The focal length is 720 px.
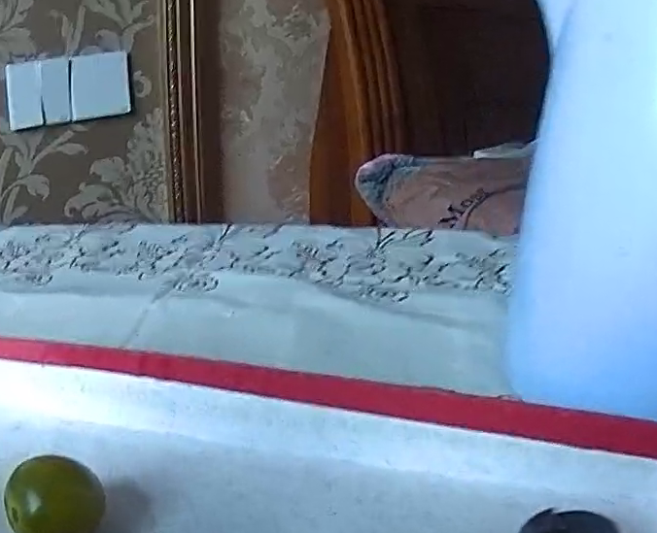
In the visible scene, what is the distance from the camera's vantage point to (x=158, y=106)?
3.312 feet

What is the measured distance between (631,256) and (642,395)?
6.0cm

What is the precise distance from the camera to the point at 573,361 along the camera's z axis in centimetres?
30.4

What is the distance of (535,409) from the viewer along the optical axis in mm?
247

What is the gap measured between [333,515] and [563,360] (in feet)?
0.434

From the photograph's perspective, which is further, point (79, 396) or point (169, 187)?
point (169, 187)

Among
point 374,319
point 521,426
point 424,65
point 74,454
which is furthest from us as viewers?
point 424,65

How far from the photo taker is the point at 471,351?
37.0cm

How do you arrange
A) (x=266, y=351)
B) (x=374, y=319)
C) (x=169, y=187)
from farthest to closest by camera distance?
(x=169, y=187) → (x=374, y=319) → (x=266, y=351)

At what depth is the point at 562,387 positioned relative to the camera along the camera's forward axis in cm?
30.9

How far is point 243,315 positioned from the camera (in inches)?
16.03

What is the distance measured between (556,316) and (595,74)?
0.353 ft

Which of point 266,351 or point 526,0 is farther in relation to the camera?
point 526,0

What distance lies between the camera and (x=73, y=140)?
944 millimetres

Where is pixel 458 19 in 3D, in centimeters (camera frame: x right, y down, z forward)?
(23.1, -45.7, 126.1)

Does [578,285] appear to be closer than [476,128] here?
Yes

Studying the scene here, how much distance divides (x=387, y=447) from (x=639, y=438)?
3.65 inches

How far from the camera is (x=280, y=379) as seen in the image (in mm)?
271

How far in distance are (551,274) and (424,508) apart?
5.00 inches

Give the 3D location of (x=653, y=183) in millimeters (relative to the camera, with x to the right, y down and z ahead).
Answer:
(130, -37, 271)

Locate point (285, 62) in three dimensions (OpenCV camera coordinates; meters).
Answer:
(-0.071, -0.342, 1.176)

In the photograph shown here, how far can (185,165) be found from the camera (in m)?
1.062

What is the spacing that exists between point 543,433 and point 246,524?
10.9cm
